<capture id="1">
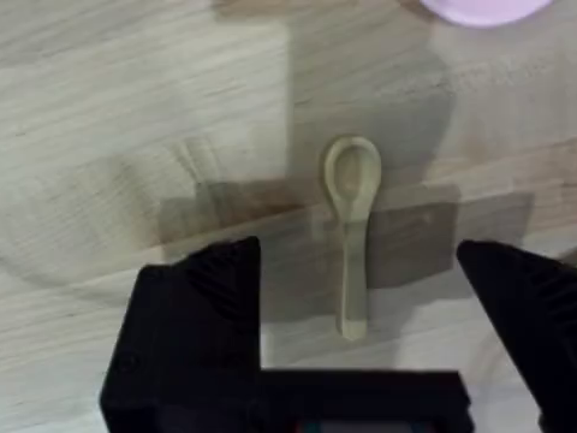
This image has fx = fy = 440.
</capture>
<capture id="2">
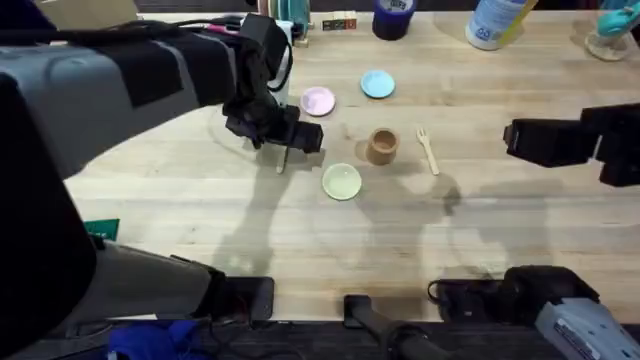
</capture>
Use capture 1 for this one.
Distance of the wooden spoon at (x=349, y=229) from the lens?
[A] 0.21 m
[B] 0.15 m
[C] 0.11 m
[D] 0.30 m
A
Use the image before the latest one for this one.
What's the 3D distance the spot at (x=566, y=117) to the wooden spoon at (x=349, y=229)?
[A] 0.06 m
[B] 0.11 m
B
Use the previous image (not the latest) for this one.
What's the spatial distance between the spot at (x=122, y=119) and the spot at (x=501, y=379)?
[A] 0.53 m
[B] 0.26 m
B
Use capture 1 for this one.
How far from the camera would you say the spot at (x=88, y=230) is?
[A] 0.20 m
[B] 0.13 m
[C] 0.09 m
A
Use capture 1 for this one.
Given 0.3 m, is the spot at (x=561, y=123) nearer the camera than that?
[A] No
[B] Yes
B
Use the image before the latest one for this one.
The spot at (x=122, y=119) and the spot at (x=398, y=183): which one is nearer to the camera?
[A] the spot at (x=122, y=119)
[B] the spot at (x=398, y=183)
A
